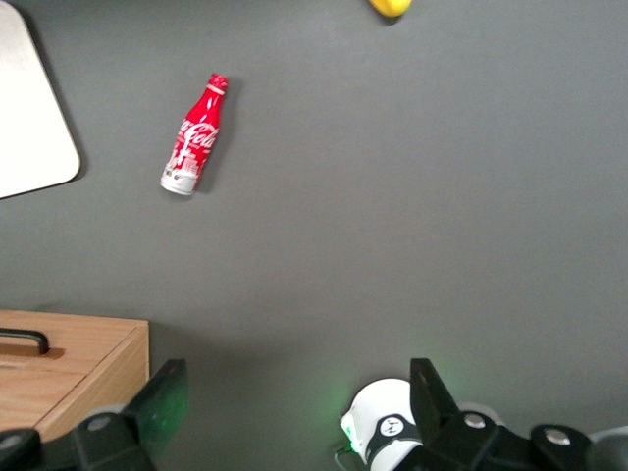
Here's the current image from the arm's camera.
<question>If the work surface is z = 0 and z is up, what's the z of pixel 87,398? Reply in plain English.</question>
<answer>Its height is 20.5 centimetres.</answer>
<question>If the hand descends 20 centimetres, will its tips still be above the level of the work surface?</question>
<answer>Yep</answer>
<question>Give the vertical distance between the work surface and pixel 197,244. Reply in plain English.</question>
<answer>It's 0.0 centimetres up.</answer>
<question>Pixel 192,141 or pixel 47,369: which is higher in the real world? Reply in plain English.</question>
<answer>It's pixel 47,369.</answer>
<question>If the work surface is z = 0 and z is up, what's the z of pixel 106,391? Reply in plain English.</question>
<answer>It's 16.1 centimetres up.</answer>
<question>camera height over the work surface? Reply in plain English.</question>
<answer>The camera is at 62.9 centimetres.</answer>
